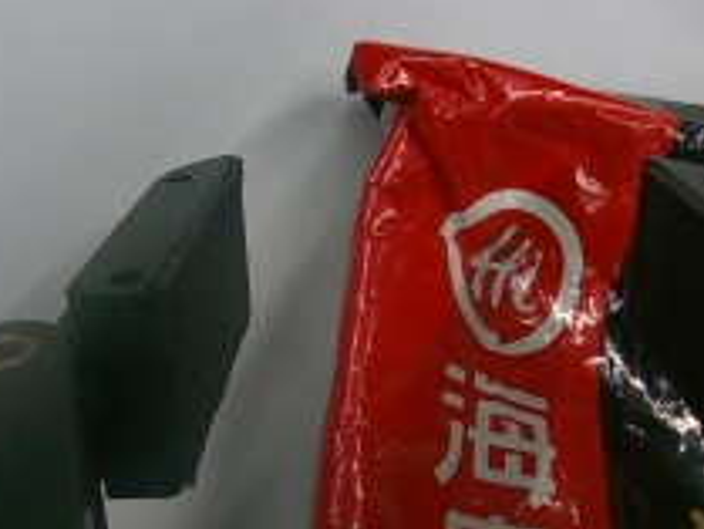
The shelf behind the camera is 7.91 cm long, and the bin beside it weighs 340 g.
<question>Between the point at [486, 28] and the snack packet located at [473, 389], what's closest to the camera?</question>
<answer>snack packet located at [473, 389]</answer>
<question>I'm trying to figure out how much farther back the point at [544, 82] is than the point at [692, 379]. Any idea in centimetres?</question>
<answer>2.3</answer>
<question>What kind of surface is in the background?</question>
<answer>A plain, light grey surface</answer>
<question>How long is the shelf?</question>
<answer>7.91 cm</answer>
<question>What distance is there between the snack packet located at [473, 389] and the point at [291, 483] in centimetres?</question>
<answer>3.4</answer>
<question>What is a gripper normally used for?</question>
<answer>Grasping and holding objects</answer>
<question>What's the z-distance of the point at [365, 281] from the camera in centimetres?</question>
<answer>10.2</answer>
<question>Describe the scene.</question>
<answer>A glossy red and black plastic package with white lettering sits between the dark jaws of a gripper. A hand-drawn style circle with "Hi" inside it is printed on the red part, above a Chinese character. The background is a plain, pale surface.</answer>
